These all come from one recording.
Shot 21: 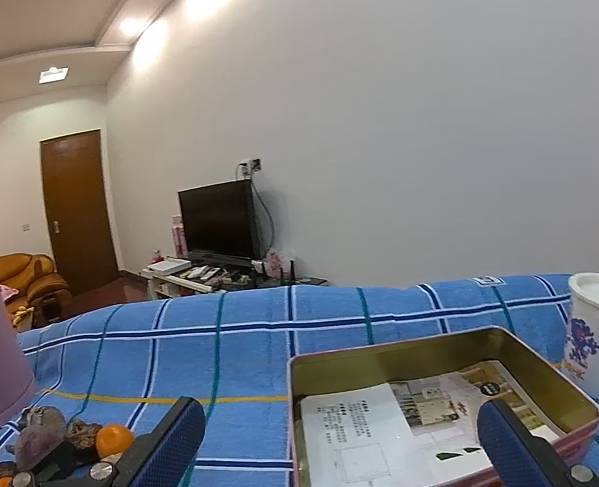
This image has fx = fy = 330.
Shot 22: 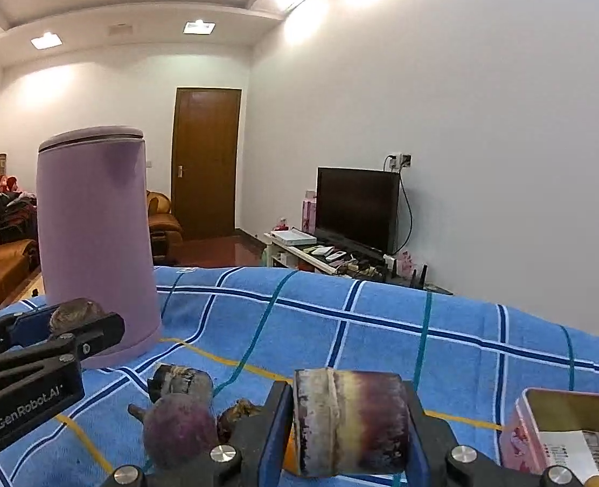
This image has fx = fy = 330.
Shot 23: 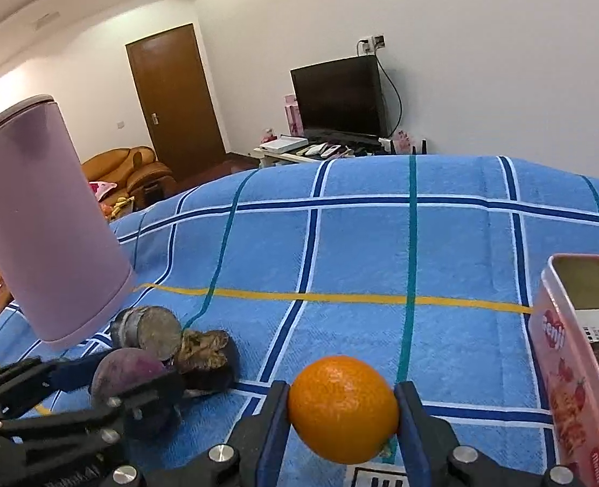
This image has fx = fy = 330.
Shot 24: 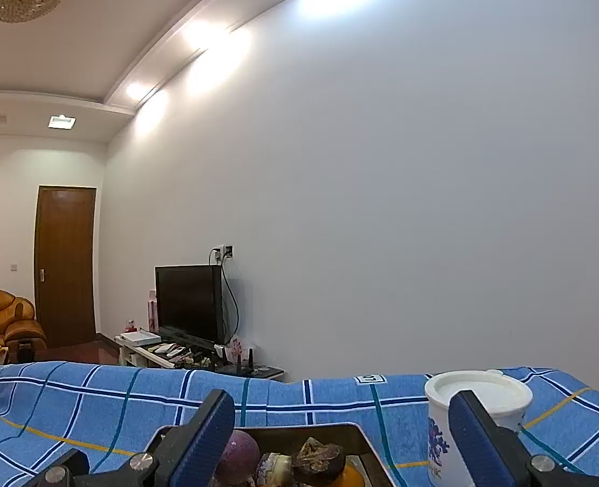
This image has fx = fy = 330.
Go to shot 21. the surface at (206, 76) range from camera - 80.7 inches
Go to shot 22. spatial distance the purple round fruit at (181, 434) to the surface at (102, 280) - 7.2 inches
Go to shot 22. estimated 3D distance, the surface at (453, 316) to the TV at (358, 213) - 65.2 inches
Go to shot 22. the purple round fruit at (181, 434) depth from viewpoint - 6.1 inches
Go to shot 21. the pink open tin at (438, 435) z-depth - 7.7 inches
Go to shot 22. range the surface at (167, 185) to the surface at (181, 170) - 10.3 inches
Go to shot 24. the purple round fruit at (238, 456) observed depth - 9.2 inches
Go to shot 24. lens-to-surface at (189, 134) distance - 94.9 inches
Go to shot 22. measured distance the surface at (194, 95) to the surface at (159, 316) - 171.7 inches
